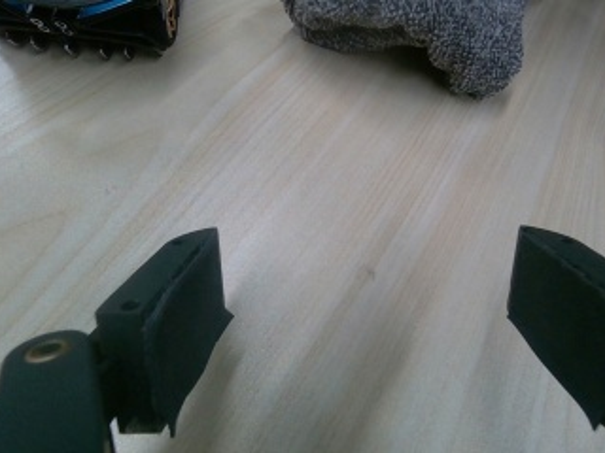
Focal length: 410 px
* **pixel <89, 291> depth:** 11.9 cm
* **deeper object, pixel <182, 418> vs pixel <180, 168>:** Pixel <180, 168>
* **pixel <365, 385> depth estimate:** 11.6 cm
